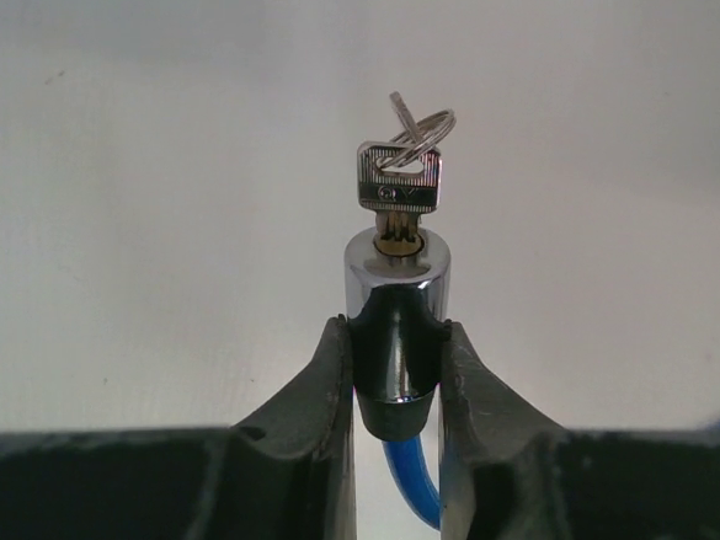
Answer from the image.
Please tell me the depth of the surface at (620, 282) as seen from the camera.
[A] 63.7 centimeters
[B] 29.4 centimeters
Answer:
B
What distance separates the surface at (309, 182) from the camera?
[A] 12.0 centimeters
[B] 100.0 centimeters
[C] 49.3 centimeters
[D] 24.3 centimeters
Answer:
D
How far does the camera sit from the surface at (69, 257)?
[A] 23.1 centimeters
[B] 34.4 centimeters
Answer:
A
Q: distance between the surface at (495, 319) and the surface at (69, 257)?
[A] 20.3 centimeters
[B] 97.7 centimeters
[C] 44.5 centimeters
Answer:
A
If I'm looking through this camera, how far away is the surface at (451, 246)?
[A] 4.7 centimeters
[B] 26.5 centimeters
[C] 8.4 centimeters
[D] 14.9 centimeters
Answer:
B
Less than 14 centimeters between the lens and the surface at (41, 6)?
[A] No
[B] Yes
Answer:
A
